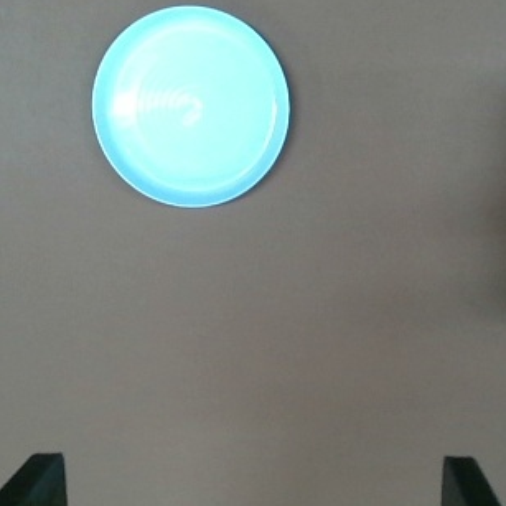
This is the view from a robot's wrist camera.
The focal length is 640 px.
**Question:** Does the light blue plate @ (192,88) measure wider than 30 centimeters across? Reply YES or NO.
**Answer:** NO

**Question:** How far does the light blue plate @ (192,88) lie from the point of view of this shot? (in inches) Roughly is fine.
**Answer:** 24

